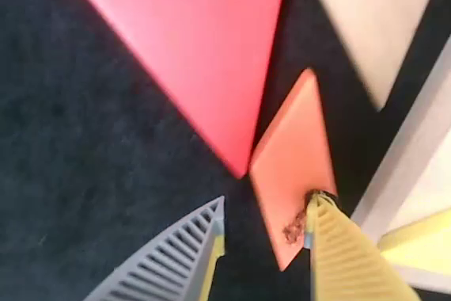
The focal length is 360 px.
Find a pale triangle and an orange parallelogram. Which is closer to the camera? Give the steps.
Pale triangle: pixel (373, 24), depth ~ 9.6 cm
Orange parallelogram: pixel (289, 166), depth ~ 11.9 cm
Depths: 9.6 < 11.9
Closer: pale triangle
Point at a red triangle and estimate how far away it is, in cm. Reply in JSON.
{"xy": [191, 47], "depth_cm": 9.8}
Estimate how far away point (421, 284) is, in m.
0.14
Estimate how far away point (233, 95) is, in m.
0.11
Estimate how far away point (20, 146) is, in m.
0.12
